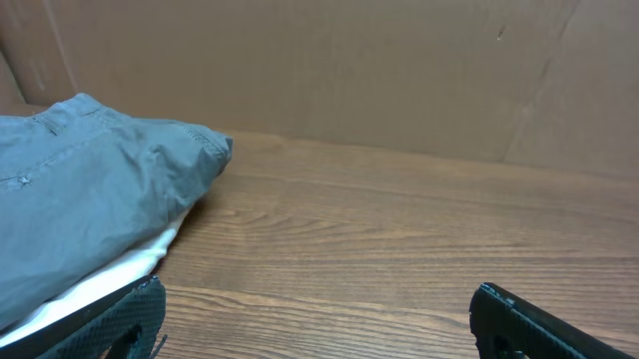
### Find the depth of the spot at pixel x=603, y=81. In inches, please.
about 21.7 inches

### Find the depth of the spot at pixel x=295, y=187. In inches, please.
about 18.1 inches

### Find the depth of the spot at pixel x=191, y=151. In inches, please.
about 12.4 inches

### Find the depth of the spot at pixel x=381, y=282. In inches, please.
about 12.9 inches

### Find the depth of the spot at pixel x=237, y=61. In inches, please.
about 21.7 inches

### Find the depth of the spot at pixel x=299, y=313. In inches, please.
about 11.2 inches

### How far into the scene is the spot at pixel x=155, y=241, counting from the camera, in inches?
about 11.5 inches

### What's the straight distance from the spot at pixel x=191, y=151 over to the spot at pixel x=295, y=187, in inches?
about 6.9 inches

